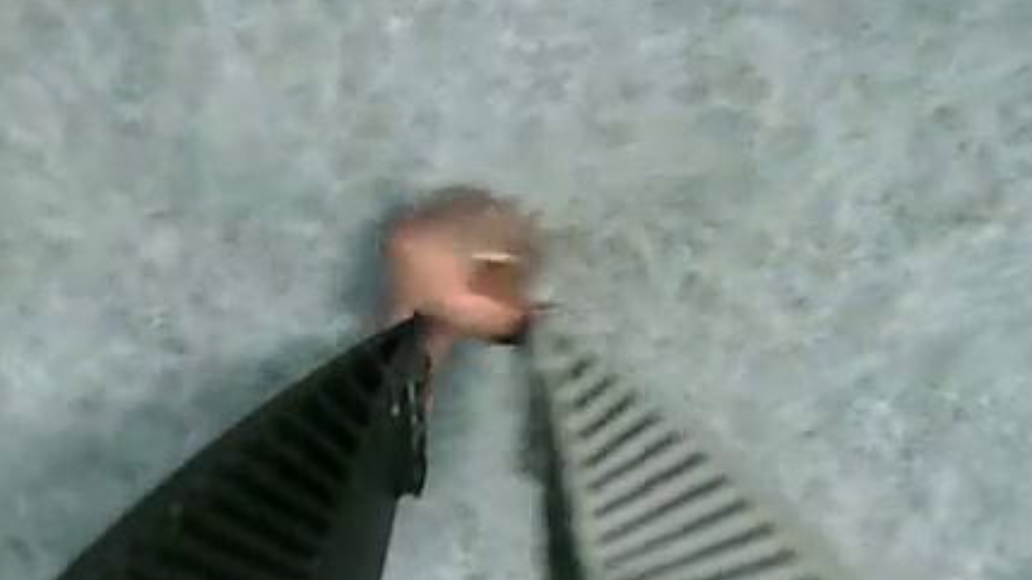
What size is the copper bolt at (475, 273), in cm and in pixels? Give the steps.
Actual span: about 1.9 cm
Edge pixels: (381, 273), (540, 273)
Span in the image = 540 - 381 = 159 px
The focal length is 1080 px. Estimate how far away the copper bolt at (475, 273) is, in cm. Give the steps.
Distance = focal length * actual span / span in the image = 1080 * 1.9 / 159 = 12.9 cm
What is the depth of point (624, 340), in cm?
14.2
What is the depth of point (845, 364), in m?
0.151
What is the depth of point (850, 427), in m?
0.157
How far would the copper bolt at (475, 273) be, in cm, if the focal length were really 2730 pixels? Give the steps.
Distance = focal length * actual span / span in the image = 2730 * 1.9 / 159 = 32.6 cm
